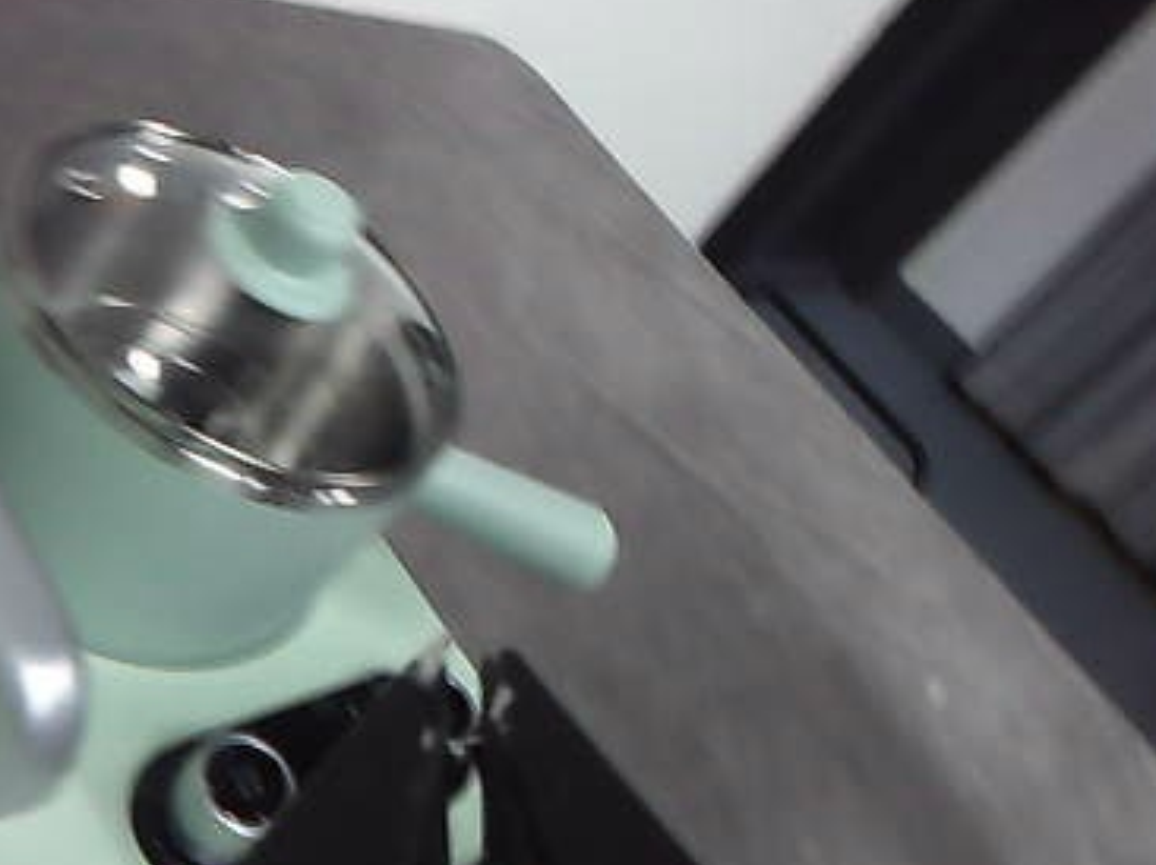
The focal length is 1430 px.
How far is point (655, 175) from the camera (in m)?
1.520
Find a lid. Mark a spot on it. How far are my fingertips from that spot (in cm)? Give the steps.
Where the fingertips would meet: at (477, 702), depth ≈ 12.3 cm
Lid: at (206, 285), depth ≈ 42.3 cm
Ahead = object depth - fingertip depth = 42.3 - 12.3 = 30.0 cm
Right of the fingertips ≈ -7.8 cm
Down from the fingertips ≈ -5.1 cm
Distance = √(ahead² + right² + down²) = √(30.0² + (-7.8)² + (-5.1)²) = 31.4 cm
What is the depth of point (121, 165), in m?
0.463
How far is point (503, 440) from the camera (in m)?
0.755
